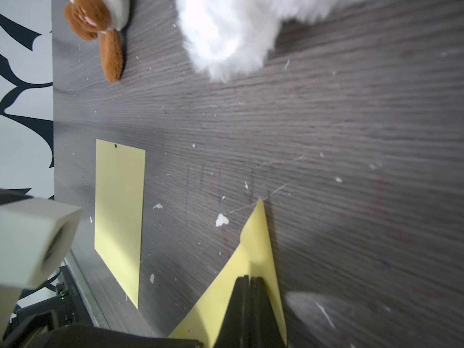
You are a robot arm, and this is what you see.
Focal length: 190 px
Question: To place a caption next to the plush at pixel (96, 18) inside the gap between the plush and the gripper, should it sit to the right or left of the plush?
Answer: right

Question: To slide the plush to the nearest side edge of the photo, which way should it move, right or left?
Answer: left

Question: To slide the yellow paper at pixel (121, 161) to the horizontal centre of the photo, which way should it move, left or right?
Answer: right

